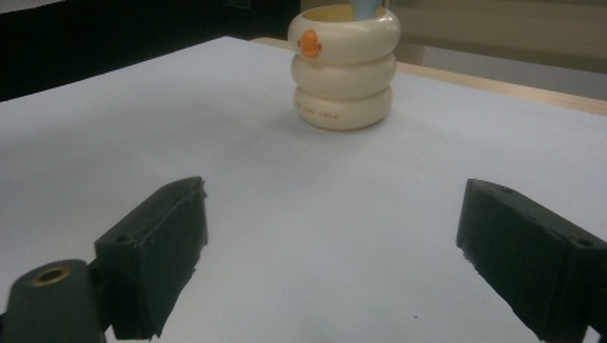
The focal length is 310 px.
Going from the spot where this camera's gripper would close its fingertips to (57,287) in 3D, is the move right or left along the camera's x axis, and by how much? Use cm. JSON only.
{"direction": "left", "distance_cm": 5.3}

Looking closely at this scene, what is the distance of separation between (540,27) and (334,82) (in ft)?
4.83

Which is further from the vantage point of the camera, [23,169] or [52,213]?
[23,169]

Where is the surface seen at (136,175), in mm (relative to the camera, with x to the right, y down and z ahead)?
(-145, 3, 271)

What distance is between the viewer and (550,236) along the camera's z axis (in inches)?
2.60

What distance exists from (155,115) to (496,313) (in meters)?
0.36

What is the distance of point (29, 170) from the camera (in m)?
0.28

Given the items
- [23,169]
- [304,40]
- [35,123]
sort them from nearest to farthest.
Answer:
[304,40]
[23,169]
[35,123]

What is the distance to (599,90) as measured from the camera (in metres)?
1.25

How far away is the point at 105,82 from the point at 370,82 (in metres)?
0.39

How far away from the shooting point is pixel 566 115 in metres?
0.32

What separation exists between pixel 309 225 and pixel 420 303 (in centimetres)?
8.3

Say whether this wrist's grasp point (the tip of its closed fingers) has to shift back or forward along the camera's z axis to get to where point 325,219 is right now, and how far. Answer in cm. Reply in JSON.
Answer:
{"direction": "forward", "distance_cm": 10.6}

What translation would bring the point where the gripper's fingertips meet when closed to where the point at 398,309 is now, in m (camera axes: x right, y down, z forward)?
(0.042, 0.067, 0.052)

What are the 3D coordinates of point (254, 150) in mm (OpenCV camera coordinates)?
(-45, -19, 291)

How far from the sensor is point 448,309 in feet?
0.54

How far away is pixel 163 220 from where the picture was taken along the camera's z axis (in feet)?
0.23

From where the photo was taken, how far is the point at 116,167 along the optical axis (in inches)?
11.07

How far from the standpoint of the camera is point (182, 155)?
291 mm

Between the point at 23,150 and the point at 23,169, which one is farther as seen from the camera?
the point at 23,150

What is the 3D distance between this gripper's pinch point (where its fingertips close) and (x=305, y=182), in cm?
13.9

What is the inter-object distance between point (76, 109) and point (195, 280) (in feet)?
1.06

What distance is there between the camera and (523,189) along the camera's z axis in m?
0.23

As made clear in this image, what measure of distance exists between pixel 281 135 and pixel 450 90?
0.22 metres

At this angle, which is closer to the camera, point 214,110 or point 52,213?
point 52,213

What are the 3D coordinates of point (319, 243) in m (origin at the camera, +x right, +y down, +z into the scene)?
(0.011, 0.047, 0.202)

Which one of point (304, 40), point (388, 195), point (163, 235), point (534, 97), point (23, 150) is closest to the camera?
point (163, 235)
